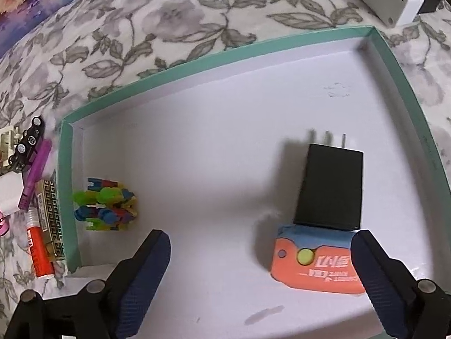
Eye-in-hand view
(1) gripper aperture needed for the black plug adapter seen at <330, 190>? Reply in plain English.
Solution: To grasp the black plug adapter seen at <330, 190>, the gripper must open about 39 mm.
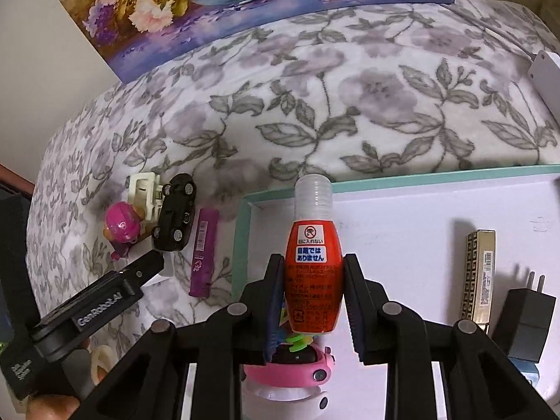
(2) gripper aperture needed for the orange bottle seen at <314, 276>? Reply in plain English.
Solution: To grasp the orange bottle seen at <314, 276>, the gripper must open about 26 mm.
